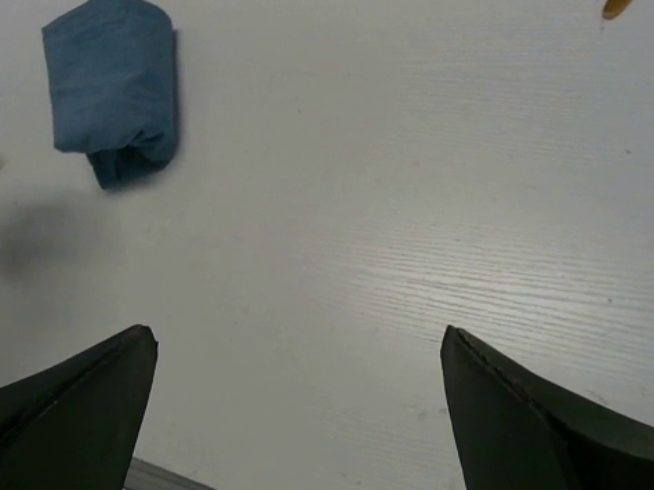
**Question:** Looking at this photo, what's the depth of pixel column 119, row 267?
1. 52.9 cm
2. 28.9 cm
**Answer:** 1

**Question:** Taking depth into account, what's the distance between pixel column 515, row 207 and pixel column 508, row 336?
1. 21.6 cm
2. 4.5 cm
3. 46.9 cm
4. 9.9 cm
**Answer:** 4

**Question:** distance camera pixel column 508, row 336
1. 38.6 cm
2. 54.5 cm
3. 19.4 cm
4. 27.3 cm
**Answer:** 1

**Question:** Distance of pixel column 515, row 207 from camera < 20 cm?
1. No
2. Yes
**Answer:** 1

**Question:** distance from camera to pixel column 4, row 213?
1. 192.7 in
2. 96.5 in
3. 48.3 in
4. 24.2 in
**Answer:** 4

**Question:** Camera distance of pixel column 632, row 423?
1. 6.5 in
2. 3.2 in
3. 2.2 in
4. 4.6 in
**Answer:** 2

